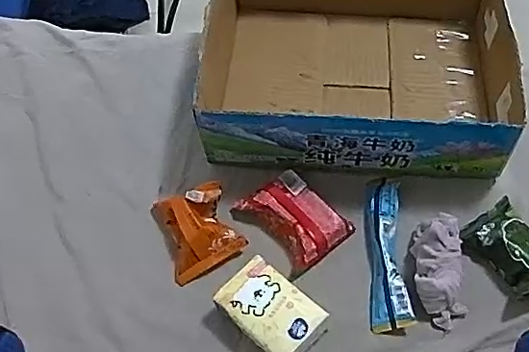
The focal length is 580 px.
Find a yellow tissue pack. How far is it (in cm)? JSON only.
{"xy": [271, 312], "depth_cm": 51.9}
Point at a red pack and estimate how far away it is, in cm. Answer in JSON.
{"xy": [293, 223], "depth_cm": 57.2}
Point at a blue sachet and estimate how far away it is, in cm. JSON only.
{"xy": [387, 262], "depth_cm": 55.2}
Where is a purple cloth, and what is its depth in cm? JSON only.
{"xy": [438, 266], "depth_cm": 55.1}
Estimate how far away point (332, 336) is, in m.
0.525
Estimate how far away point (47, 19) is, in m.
1.126
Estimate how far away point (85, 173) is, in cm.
63.1
